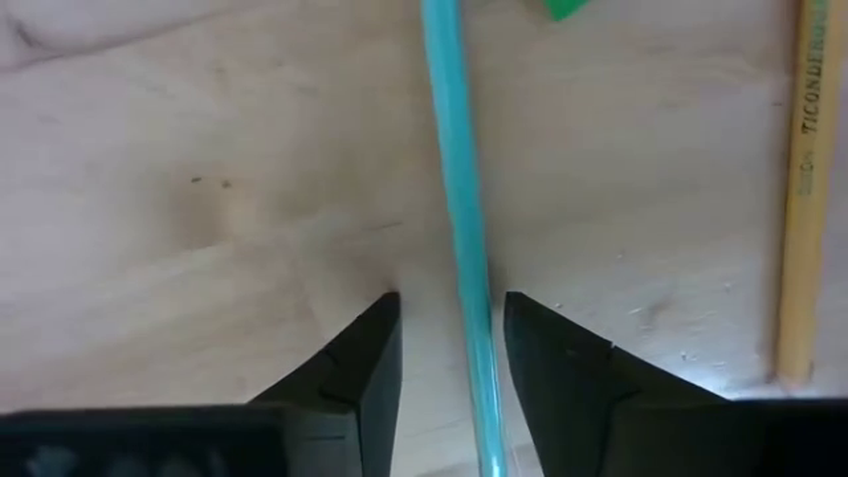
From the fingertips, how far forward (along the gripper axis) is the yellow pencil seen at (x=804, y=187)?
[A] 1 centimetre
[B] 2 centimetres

A

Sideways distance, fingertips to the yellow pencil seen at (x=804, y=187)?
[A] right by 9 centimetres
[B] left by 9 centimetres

A

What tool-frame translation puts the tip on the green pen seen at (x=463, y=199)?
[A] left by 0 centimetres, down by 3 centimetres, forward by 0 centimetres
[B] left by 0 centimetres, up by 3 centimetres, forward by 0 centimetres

B

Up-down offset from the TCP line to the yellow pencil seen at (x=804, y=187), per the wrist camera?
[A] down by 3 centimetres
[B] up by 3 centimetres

B

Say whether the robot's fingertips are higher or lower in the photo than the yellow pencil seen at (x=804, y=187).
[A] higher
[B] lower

B

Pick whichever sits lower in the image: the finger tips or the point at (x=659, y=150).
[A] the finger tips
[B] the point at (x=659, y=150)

A

